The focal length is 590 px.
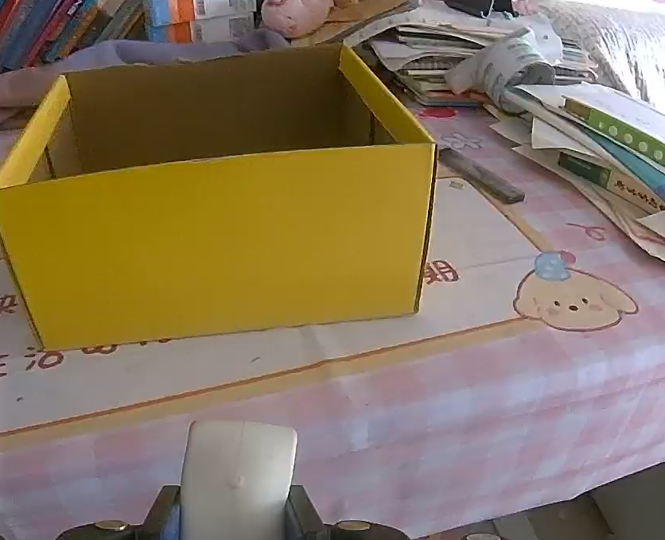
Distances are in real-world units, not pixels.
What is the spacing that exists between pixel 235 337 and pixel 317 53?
260 mm

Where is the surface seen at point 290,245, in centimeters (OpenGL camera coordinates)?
(-2.3, 1.4, -33.4)

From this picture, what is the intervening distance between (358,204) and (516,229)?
20.9cm

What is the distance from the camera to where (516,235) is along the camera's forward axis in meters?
0.473

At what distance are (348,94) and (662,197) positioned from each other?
0.927 ft

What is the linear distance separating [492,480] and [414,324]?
0.432ft

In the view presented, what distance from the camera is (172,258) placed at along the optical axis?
12.72 inches

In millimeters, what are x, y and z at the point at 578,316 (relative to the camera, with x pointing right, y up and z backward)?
(176, -28, -396)

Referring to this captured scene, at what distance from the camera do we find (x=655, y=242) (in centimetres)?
46.4

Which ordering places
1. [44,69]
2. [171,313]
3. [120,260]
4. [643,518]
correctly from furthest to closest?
[643,518] > [44,69] > [171,313] > [120,260]

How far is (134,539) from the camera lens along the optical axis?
0.092 m

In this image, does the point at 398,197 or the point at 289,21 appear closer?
the point at 398,197

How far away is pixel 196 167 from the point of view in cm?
29.4

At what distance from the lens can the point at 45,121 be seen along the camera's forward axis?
0.382 m

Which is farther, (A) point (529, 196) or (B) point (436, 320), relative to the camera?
(A) point (529, 196)

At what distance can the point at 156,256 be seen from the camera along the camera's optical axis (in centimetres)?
32.0

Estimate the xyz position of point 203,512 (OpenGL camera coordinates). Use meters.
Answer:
(-0.028, -0.054, -0.123)

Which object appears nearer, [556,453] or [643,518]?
[556,453]

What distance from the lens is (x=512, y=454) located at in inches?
15.18

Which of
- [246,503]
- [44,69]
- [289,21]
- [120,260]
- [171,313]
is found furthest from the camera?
[289,21]

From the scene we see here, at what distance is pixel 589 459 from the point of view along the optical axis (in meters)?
0.431

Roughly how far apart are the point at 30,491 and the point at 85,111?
32.4 cm

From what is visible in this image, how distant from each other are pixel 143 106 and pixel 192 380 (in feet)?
0.855
